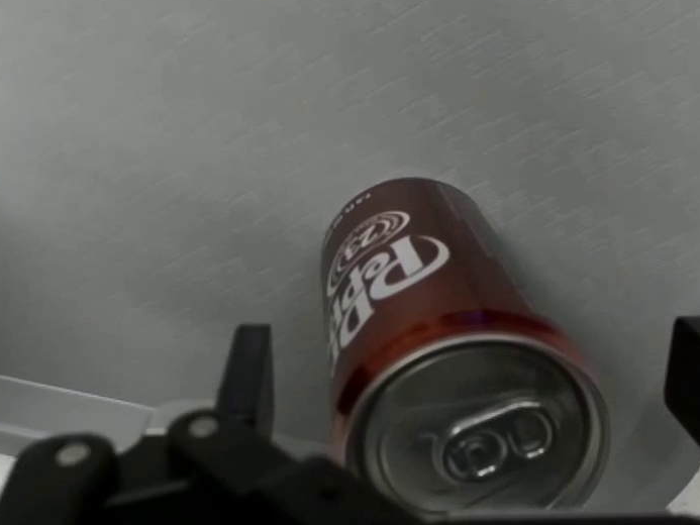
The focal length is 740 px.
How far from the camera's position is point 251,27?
0.703 feet

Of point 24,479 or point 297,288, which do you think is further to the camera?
point 297,288

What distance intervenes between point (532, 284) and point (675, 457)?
0.08 metres

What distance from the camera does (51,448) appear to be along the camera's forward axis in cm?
10.6

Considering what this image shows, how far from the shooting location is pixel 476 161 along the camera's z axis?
234 millimetres

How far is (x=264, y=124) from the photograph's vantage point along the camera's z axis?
22.5cm

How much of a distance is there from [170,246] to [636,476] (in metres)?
0.19

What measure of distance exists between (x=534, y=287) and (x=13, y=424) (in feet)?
0.60

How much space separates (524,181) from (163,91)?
4.57 inches

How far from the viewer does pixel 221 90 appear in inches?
8.68

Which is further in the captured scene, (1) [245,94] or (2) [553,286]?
(2) [553,286]

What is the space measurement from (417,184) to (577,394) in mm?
96

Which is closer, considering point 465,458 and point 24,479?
point 24,479

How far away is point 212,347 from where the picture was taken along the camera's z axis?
0.25 m

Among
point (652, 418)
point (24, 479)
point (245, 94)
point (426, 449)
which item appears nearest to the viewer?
point (24, 479)

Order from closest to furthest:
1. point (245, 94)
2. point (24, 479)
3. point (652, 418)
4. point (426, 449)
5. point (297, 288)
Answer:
point (24, 479) → point (426, 449) → point (245, 94) → point (297, 288) → point (652, 418)

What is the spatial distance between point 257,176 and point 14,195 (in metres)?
0.08

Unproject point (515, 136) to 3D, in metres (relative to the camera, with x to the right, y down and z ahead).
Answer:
(0.052, -0.039, 0.232)

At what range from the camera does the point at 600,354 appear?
0.869 feet

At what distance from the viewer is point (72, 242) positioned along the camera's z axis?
23.6cm

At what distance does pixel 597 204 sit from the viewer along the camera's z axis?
0.796 ft

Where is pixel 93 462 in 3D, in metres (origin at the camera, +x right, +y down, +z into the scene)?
(-0.036, 0.028, 0.102)

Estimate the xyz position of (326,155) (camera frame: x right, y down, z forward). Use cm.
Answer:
(-0.7, -3.3, 23.0)
